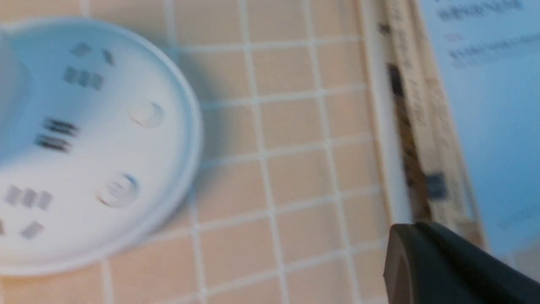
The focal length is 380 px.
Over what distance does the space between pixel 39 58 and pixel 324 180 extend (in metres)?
0.170

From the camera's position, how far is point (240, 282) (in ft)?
0.732

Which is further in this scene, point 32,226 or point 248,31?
point 248,31

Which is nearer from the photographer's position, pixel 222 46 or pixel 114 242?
pixel 114 242

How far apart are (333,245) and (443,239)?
14.5cm

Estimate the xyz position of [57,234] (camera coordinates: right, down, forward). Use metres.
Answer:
(-0.095, 0.034, 0.170)

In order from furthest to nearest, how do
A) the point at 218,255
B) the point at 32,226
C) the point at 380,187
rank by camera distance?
the point at 380,187, the point at 218,255, the point at 32,226

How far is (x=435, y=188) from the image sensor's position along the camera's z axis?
253 millimetres

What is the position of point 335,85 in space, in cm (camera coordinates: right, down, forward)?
(4.3, -4.9, 26.0)

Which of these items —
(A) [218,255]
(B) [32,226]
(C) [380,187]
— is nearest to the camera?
(B) [32,226]

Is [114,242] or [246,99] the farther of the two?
[246,99]

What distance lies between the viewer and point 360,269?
0.249m

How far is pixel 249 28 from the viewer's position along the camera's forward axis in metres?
0.246

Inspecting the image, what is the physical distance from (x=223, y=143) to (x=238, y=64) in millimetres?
52

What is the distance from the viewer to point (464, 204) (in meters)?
0.239

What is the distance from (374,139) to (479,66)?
7.9 cm

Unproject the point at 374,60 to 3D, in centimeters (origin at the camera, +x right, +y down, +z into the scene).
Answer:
(7.2, -6.7, 26.8)

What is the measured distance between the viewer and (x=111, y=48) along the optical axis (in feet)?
0.626

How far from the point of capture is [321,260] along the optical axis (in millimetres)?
241

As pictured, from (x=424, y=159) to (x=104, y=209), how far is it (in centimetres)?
19.8

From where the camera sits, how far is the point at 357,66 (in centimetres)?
26.7

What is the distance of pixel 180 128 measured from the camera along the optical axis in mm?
193

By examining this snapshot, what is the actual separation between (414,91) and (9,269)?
0.805 feet
